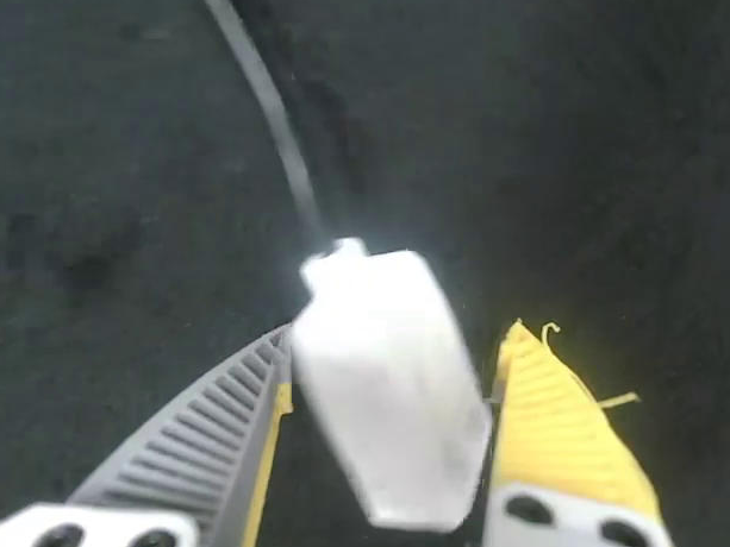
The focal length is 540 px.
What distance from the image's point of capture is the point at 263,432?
99 mm

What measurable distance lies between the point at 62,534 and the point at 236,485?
0.081ft

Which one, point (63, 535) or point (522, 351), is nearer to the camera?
point (63, 535)

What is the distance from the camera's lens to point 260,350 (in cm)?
11.6

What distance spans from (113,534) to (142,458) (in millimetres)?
19

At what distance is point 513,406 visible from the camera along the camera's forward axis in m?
0.10

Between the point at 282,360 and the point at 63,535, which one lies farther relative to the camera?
the point at 282,360

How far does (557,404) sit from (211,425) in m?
0.06

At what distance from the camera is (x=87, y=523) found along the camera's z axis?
2.72 inches

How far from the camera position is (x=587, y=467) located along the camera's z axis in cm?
8.5

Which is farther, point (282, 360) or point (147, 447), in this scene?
point (282, 360)

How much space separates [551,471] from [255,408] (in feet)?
0.17

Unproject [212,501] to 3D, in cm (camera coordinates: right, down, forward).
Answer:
(-2.3, 3.4, 8.1)

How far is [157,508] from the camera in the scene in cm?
7.8

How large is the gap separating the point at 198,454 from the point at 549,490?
0.05 m

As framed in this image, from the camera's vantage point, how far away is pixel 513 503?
0.08 m

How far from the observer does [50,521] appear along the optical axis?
0.227 ft

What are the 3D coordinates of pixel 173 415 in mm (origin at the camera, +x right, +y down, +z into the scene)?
(-33, 25, 95)

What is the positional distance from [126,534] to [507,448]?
0.06m

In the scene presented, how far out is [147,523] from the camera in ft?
0.23

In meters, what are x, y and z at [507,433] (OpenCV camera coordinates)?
(0.024, 0.027, 0.092)
